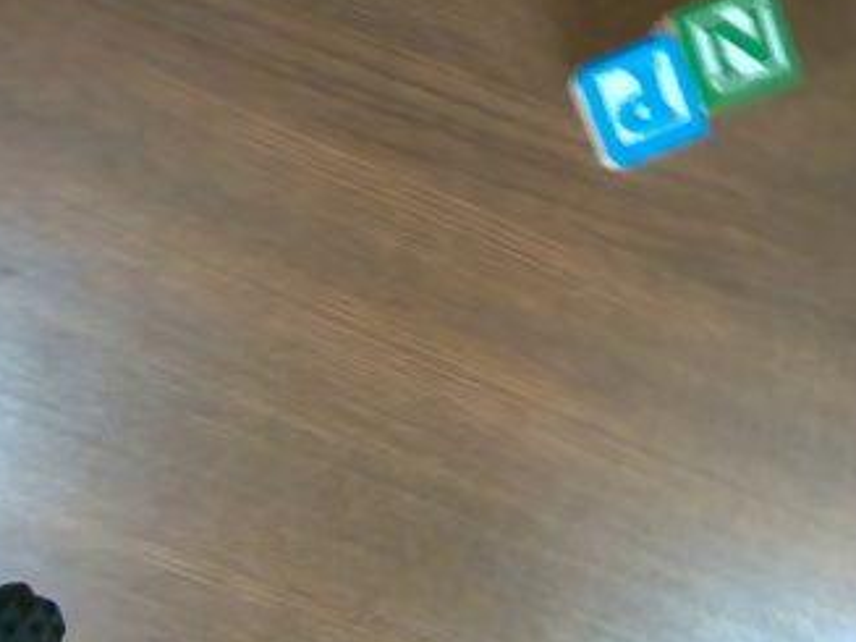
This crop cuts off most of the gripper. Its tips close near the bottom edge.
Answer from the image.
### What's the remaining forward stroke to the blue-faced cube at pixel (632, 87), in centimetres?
18.5

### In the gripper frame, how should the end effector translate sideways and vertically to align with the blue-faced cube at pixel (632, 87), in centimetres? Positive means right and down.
[4.5, -2.5]

